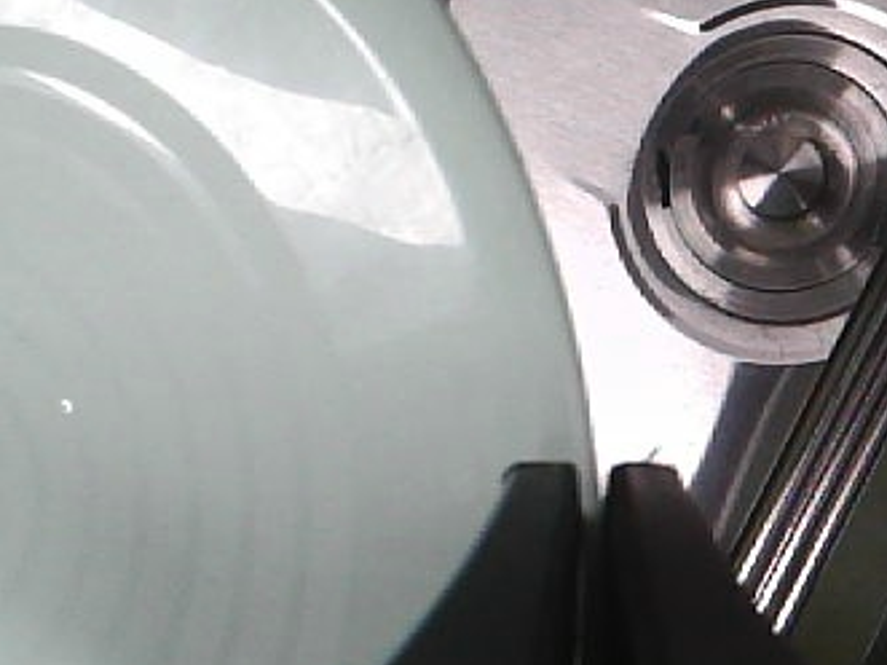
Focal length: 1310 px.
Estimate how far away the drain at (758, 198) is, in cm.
49.5
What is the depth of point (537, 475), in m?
0.110
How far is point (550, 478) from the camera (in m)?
0.110
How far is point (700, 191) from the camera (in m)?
0.508
